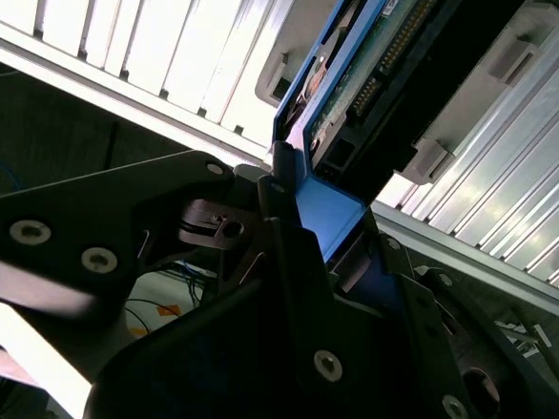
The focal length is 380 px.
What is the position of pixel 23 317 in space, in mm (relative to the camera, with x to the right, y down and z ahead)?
(-45, 19, 67)

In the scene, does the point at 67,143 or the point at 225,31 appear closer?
the point at 225,31

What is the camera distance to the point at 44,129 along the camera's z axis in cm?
125.6

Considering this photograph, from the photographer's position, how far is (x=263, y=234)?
3.85 inches

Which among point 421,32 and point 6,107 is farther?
point 6,107

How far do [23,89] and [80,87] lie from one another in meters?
1.057

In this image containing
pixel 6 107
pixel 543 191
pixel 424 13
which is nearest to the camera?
pixel 424 13

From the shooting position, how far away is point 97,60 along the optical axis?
355 millimetres

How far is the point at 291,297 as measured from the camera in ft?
0.251

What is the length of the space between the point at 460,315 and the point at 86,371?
95 millimetres

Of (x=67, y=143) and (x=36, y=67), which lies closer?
(x=36, y=67)

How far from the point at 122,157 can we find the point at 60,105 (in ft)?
0.786

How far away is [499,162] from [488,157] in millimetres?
15

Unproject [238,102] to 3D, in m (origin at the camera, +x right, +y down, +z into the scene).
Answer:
(-0.041, -0.105, 0.373)

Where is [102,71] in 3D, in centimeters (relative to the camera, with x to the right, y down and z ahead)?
(-16.8, -13.1, 36.0)

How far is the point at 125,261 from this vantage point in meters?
0.071

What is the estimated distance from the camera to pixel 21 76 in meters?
1.170

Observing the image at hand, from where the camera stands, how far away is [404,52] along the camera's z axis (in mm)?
108

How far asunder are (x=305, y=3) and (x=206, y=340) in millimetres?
322

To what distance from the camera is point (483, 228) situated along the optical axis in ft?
1.440

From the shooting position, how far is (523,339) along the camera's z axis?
4.946 feet

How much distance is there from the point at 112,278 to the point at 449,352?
0.072m

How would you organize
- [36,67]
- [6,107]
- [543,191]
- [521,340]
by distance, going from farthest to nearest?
[521,340]
[6,107]
[543,191]
[36,67]
